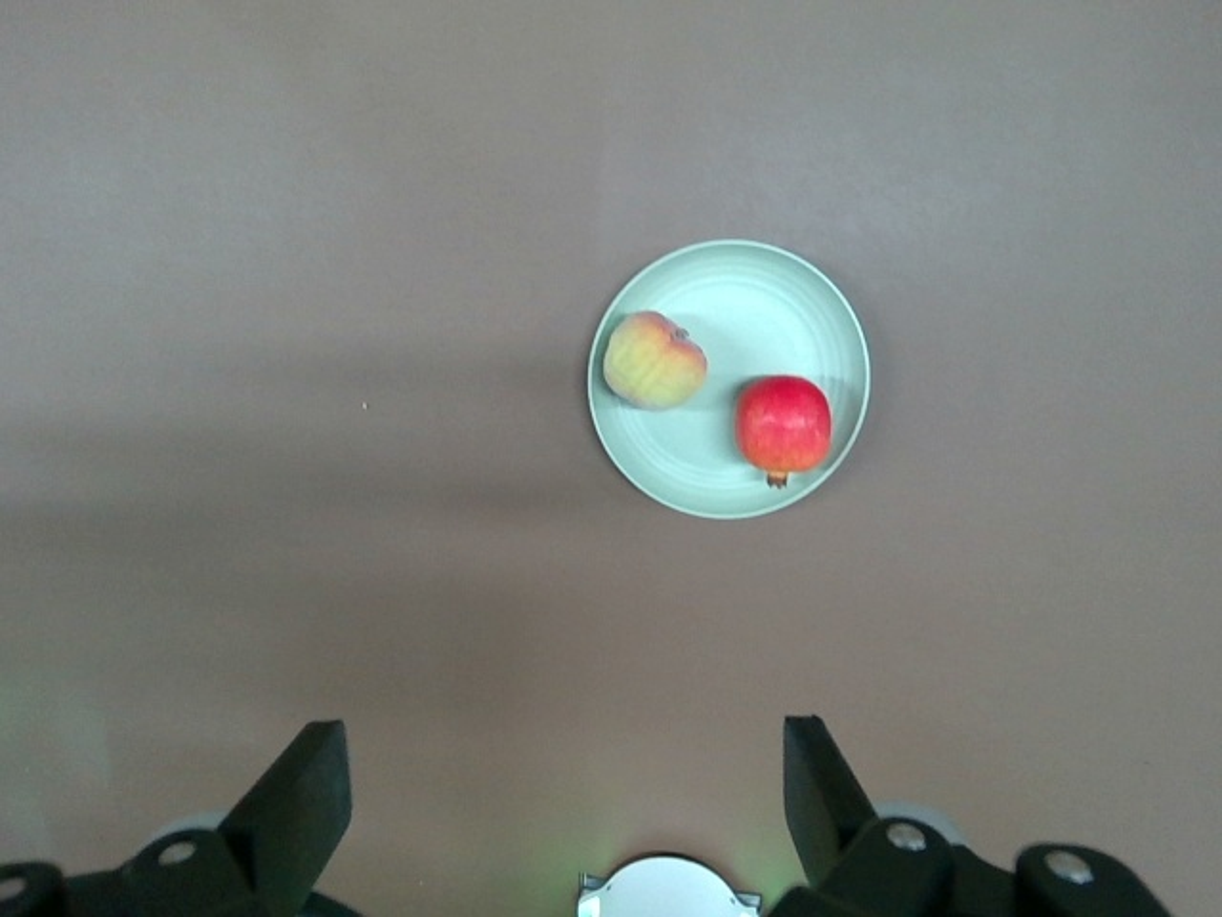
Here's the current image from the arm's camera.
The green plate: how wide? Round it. About 23 cm.
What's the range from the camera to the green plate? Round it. About 60 cm.
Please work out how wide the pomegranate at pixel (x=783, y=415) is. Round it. About 7 cm.
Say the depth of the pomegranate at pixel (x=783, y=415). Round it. About 54 cm.
